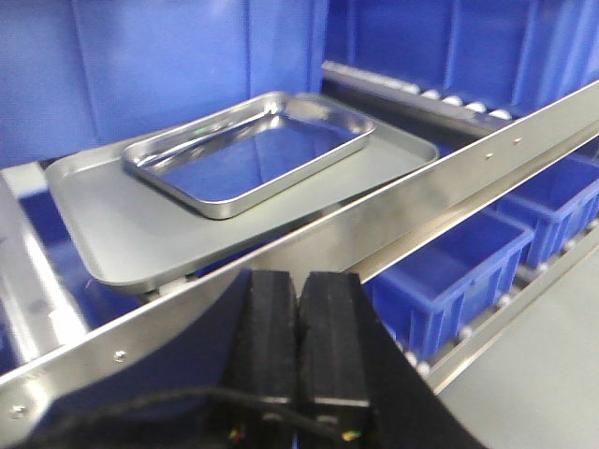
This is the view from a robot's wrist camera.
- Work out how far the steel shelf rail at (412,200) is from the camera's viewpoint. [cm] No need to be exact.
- 44 centimetres.
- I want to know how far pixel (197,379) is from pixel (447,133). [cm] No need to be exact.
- 62 centimetres.
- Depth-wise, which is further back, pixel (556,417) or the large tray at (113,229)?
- Pixel (556,417).
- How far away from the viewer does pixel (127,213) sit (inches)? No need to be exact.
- 17 inches.
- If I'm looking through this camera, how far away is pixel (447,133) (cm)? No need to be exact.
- 63 centimetres.
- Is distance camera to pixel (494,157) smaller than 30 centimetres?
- Nope.
